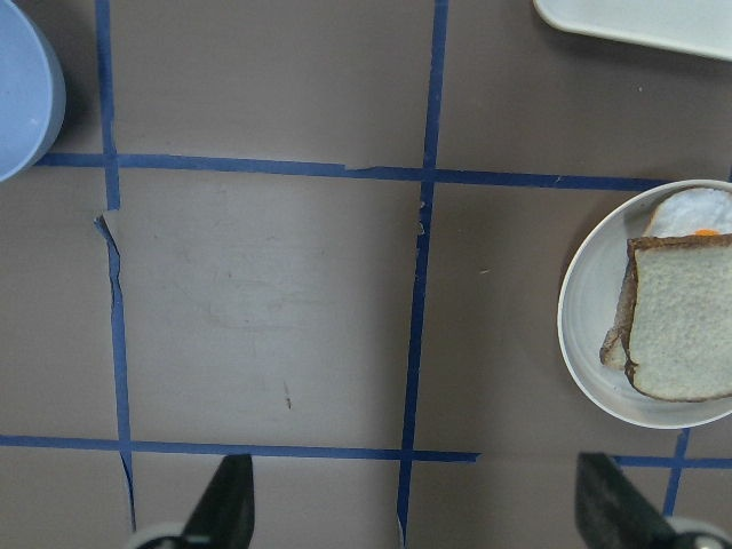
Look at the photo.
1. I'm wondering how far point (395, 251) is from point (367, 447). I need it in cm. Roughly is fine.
17 cm or so.
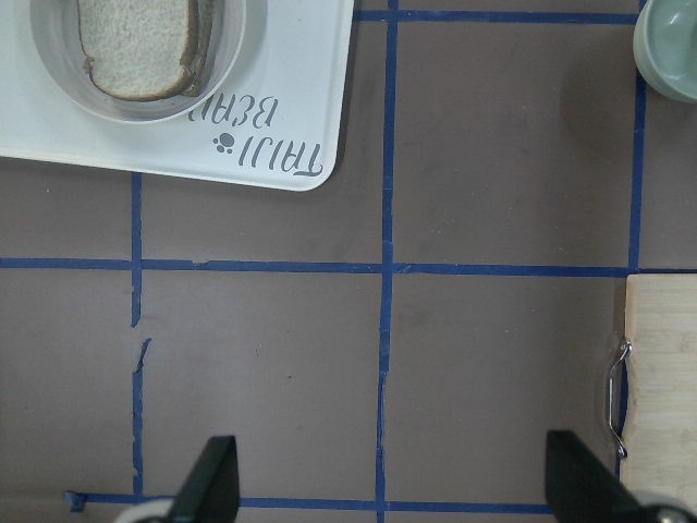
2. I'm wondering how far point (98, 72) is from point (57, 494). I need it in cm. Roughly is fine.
41 cm or so.
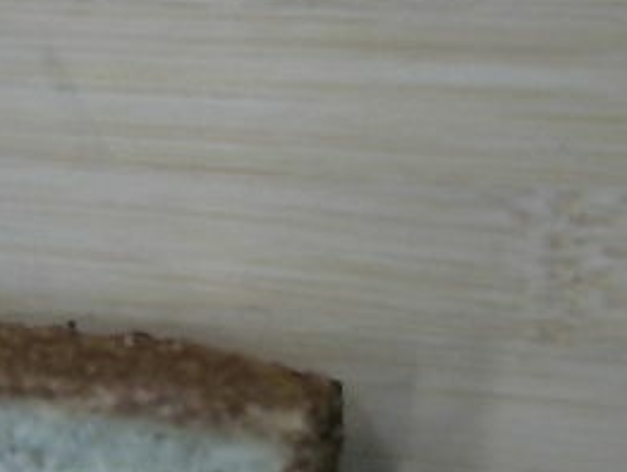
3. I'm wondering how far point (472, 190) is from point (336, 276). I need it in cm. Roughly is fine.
2 cm or so.
